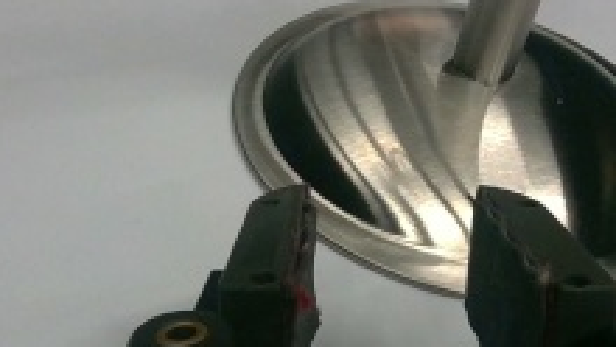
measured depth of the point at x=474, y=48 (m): 0.178
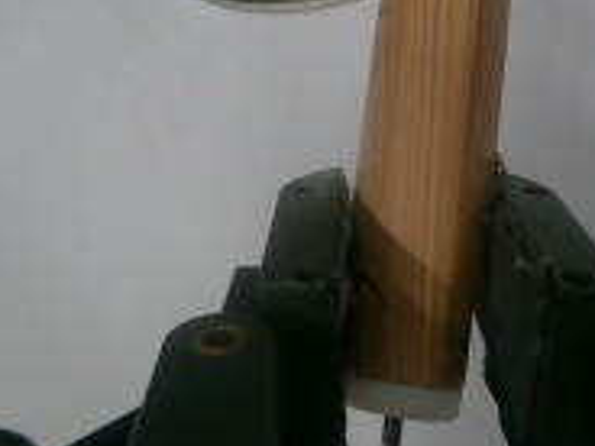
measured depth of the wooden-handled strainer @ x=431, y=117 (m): 0.093
